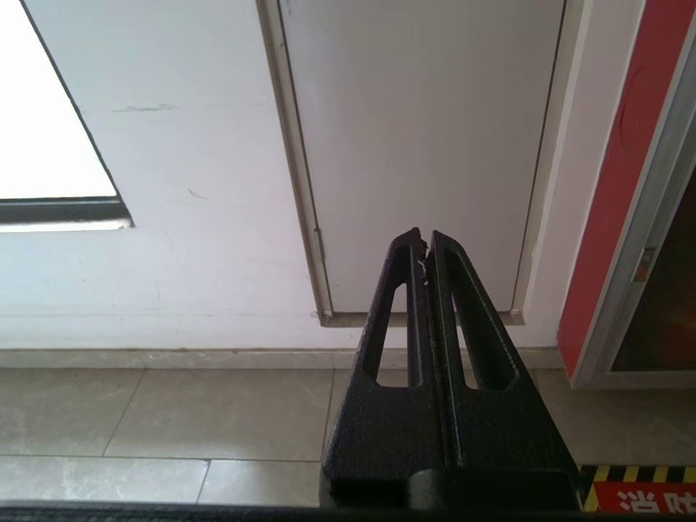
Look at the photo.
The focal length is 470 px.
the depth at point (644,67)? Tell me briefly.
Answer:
From the lens, point (644,67) is about 74 centimetres away.
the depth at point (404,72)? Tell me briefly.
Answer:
From the lens, point (404,72) is about 89 centimetres away.
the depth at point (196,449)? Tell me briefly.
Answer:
From the lens, point (196,449) is about 129 centimetres away.
